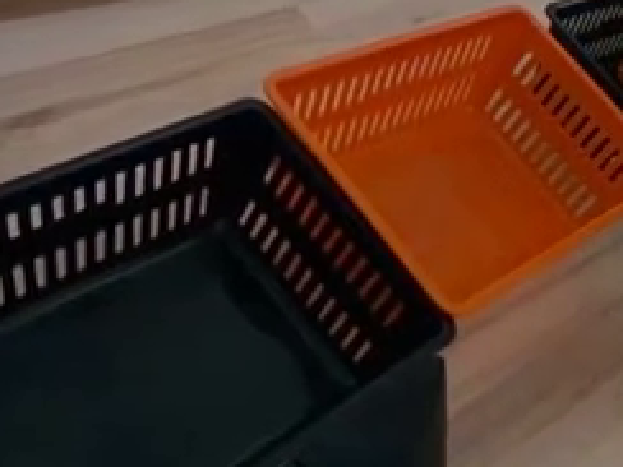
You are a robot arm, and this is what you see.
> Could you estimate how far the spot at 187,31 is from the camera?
Approx. 396 millimeters.
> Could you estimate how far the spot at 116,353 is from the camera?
Approx. 298 millimeters.
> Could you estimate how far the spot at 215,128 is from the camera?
Approx. 300 millimeters.
